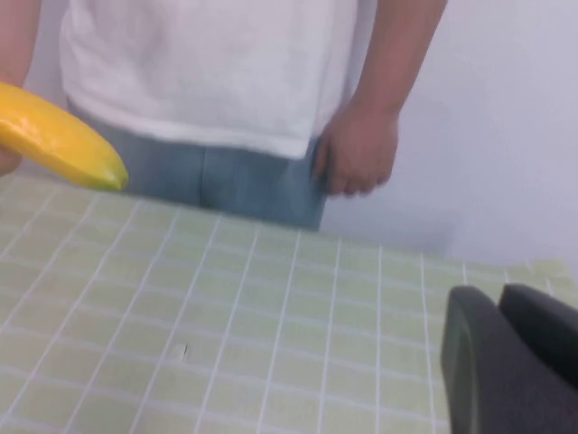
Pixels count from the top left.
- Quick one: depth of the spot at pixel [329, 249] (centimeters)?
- 63.0 cm
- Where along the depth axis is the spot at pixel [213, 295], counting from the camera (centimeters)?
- 55.2 cm
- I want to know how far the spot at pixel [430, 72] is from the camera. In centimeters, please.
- 69.9 cm
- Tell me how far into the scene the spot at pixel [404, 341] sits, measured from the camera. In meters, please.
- 0.537 m
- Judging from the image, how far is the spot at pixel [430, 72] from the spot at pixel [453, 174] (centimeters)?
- 16.2 cm
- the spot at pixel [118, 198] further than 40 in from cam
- no
